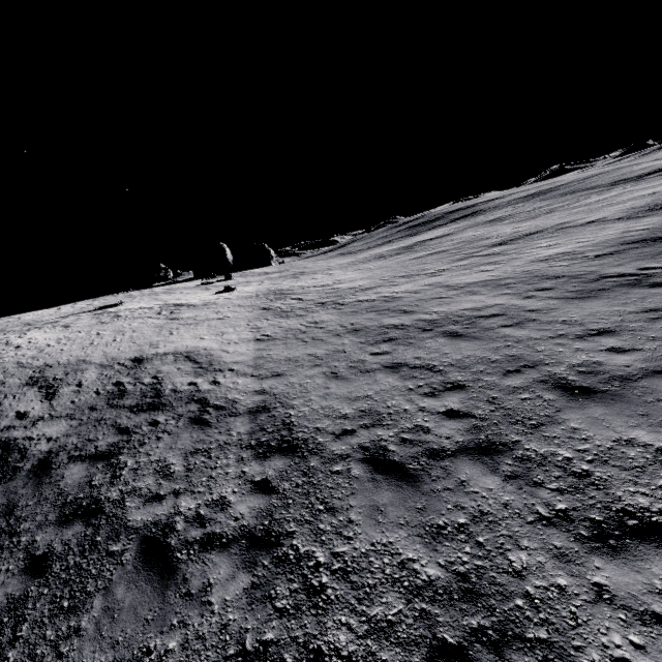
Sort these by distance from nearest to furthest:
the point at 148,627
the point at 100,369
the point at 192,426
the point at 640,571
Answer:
1. the point at 640,571
2. the point at 148,627
3. the point at 192,426
4. the point at 100,369

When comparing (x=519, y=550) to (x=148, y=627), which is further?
(x=148, y=627)

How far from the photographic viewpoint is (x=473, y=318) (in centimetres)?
1162

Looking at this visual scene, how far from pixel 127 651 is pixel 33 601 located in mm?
2326

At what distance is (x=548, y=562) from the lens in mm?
3910

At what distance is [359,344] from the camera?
1205 cm

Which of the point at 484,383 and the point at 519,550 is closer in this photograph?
the point at 519,550

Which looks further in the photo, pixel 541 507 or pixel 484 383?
pixel 484 383

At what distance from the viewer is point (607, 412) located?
582cm

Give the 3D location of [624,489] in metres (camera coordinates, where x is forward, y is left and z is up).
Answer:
(4.46, -3.95, -2.14)

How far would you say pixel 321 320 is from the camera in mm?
16516

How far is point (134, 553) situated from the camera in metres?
5.61

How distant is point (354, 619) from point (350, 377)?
6.22 m

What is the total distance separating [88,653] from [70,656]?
26 centimetres

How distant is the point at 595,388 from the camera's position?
6.47 m

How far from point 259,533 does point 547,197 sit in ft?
194

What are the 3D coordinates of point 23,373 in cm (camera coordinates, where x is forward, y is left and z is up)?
(1540, 1432, -200)

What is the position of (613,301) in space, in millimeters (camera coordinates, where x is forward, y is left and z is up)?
(9844, -8413, 877)

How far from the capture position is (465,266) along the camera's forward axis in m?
20.7

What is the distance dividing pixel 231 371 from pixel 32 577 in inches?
289

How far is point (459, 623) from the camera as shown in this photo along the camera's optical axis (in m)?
3.60

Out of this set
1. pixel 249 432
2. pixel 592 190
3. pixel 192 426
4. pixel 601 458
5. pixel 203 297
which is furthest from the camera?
pixel 592 190

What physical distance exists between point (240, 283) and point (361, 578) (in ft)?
150
